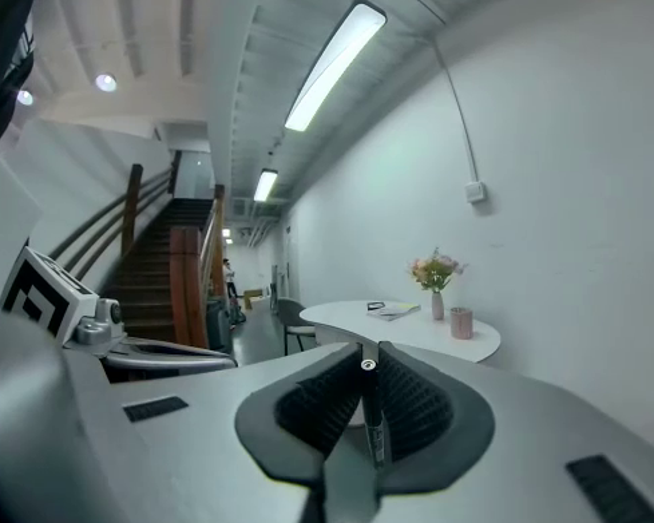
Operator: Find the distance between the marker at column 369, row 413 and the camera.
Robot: 10.4 cm
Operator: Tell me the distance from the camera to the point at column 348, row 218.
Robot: 206.1 cm
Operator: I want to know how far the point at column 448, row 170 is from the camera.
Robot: 91.6 cm
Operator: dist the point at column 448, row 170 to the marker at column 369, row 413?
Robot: 119.1 cm
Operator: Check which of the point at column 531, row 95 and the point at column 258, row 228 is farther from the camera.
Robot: the point at column 258, row 228
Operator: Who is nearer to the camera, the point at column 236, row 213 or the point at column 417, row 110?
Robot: the point at column 417, row 110
